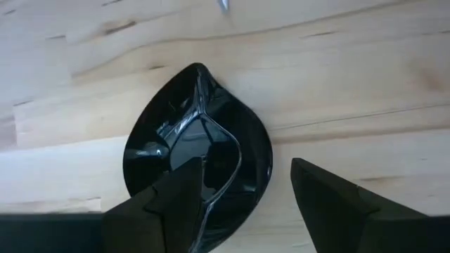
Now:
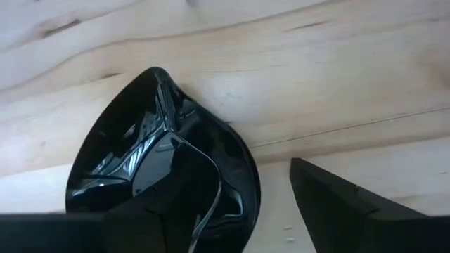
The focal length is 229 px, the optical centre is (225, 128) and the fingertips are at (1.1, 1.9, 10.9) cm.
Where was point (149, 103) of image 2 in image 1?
[189, 91]
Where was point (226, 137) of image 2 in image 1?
[248, 121]
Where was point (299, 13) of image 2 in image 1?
[314, 24]
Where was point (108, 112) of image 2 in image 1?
[157, 97]
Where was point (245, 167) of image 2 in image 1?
[262, 147]
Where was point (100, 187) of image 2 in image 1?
[147, 156]
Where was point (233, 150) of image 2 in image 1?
[253, 132]
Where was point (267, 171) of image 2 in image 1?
[280, 150]
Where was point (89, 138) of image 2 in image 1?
[142, 116]
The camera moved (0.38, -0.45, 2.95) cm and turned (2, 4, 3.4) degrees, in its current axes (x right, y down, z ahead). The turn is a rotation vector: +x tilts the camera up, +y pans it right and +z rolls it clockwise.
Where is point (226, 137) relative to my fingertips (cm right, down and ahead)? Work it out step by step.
Same point in image 1: (248, 121)
Lens distortion: small
Without the rotation = (248, 121) rotated by (-2, -4, -3.4) degrees = (232, 128)
Parallax in y = 128 − 137 = -9 px, too small to triangulate
Estimated depth ≈ 9.9 cm
Right of the camera = (x − centre x) × depth / focal length = (226 − 225) × 9.9 / 229 = 0.0 cm
Down from the camera = (y − centre y) × depth / focal length = (137 − 128) × 9.9 / 229 = 0.4 cm
Offset = (right, down, depth) − fingertips = (0.0, 0.4, 9.9) − (1.1, 1.9, 10.9) = (-1.1, -1.5, -1.0) cm
Would closing now pinch that exact spot? maybe
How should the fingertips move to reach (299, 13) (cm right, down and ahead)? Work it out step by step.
Same point in image 1: (314, 24)
Lens distortion: small
Without the rotation = (314, 24) rotated by (-2, -4, -3.4) degrees = (289, 31)
Parallax in y = 31 − 13 = 18 px
Pixels from centre = 31 − 128 = -97 px
Depth = (focal length × move down − pixels from centre × move ahead) / parallax = (229 × (-0.45) − (-97) × 2.95) / 18 = (-103.05 − (-286.15)) / 18 = 183.1 / 18 = 10.2 cm
Right of the camera = (x − centre x) × depth / focal length = (299 − 225) × 10.2 / 229 = 3.3 cm
Down from the camera = (y − centre y) × depth / focal length = (13 − 128) × 10.2 / 229 = -5.1 cm
Offset = (right, down, depth) − fingertips = (3.3, -5.1, 10.2) − (1.1, 1.9, 10.9) = (2.2, -7.0, -0.7) cm
Would closing now pinch that exact spot? no
